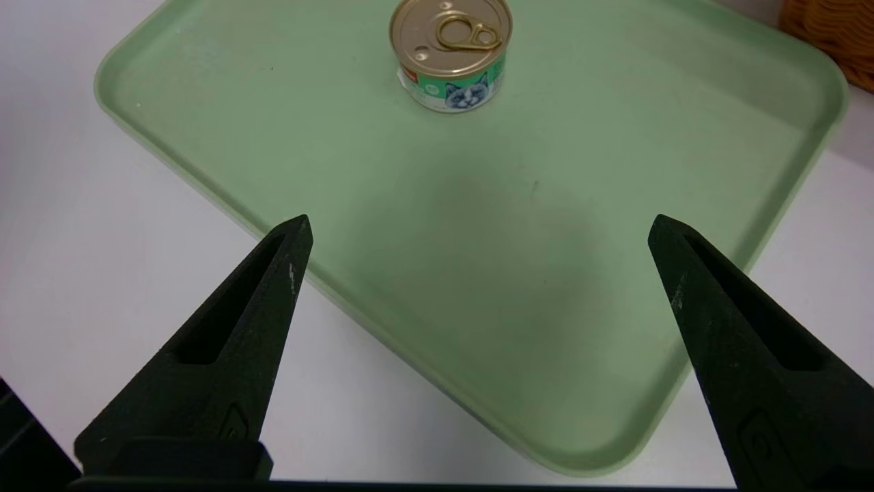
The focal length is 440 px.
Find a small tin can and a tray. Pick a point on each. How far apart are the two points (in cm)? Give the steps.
Small tin can: at (450, 33), depth ≈ 23.3 cm
Tray: at (666, 110), depth ≈ 24.7 cm
Difference in the image plane ≈ 12.6 cm
Depth difference = 24.7 − 23.3 = 1.4 cm
Total distance = √(difference in the image plane² + depth difference²) = √(12.6² + 1.4²) = 12.7 cm
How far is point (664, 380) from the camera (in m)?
0.202
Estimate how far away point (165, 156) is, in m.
0.255
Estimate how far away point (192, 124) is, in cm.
27.3
